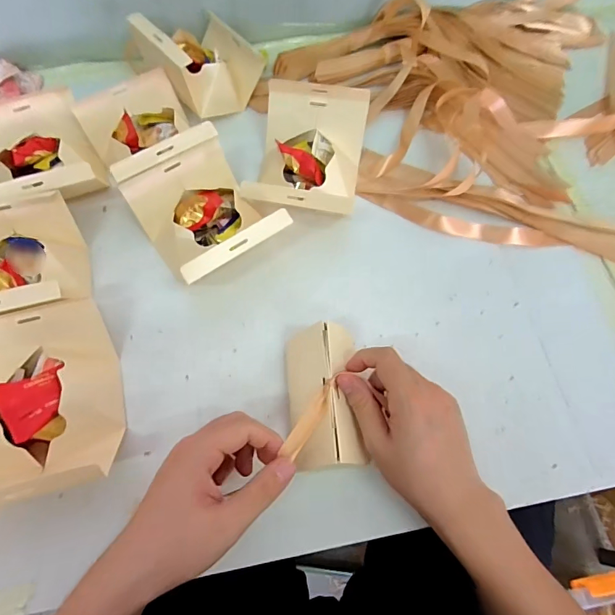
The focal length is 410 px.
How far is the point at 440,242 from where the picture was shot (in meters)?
0.501

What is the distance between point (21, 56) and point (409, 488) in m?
0.772

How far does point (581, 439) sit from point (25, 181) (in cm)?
64.2

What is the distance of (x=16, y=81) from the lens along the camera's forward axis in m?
0.575

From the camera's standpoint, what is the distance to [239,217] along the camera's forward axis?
18.34 inches

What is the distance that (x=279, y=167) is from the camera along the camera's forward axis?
49.5 centimetres

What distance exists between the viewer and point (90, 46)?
0.602 metres

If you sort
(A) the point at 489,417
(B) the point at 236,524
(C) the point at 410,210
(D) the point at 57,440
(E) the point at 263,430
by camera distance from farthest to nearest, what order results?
1. (C) the point at 410,210
2. (A) the point at 489,417
3. (D) the point at 57,440
4. (E) the point at 263,430
5. (B) the point at 236,524

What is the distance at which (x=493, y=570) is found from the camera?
0.306 m

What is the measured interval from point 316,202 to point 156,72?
0.295m

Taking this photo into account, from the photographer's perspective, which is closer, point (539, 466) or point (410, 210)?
point (539, 466)

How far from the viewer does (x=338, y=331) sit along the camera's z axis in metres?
0.391

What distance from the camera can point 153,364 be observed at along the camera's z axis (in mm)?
431

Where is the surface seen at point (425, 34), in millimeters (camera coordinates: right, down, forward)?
(172, -398, 594)

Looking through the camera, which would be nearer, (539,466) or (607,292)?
(539,466)

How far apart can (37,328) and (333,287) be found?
30.8 cm

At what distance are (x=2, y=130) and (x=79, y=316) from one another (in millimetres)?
286

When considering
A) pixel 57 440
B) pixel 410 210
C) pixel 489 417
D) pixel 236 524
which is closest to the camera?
pixel 236 524

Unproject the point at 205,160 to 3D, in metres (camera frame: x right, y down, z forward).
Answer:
(-0.119, -0.173, 0.479)

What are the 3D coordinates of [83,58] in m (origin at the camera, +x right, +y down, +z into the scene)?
(-0.337, -0.375, 0.613)

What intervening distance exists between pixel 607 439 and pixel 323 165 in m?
0.421

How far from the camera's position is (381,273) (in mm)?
478

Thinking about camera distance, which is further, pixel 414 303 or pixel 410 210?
pixel 410 210
